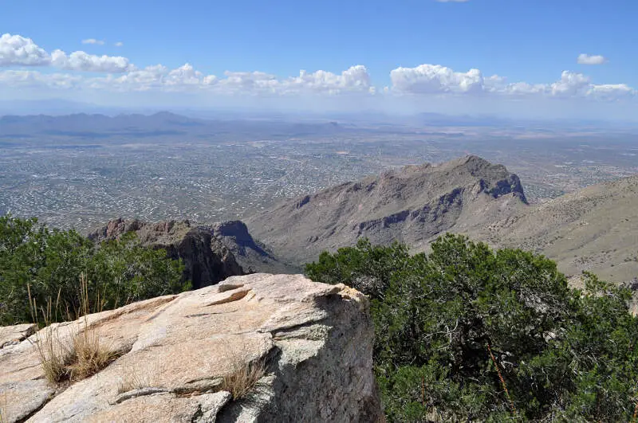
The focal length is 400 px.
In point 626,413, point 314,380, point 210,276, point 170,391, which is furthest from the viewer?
point 210,276

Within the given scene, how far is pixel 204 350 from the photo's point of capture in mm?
8031

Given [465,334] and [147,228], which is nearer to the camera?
[465,334]

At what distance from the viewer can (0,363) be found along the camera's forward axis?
912cm

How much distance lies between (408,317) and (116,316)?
13.3 meters

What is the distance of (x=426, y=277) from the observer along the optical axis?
65.7 ft

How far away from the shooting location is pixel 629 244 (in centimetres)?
7238

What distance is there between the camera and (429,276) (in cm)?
1992

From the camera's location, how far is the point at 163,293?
2419cm

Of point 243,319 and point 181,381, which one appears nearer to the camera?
point 181,381

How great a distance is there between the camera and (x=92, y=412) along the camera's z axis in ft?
21.2

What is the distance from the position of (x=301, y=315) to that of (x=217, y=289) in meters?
4.40

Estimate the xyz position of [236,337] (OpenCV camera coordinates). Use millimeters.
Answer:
(-1764, 2694, 8602)

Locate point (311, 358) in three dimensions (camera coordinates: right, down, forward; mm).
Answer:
(-164, 3171, 8695)

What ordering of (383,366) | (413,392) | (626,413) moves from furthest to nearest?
(383,366) > (413,392) > (626,413)

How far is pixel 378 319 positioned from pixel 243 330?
1241cm

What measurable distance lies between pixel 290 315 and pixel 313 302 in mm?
691

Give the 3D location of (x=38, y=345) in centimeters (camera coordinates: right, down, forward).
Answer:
(-531, 254, 762)

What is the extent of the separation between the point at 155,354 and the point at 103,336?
7.11ft

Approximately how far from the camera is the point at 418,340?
62.4ft

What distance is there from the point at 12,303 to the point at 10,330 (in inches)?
329

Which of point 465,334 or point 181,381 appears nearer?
point 181,381

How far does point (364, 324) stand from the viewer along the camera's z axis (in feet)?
35.8
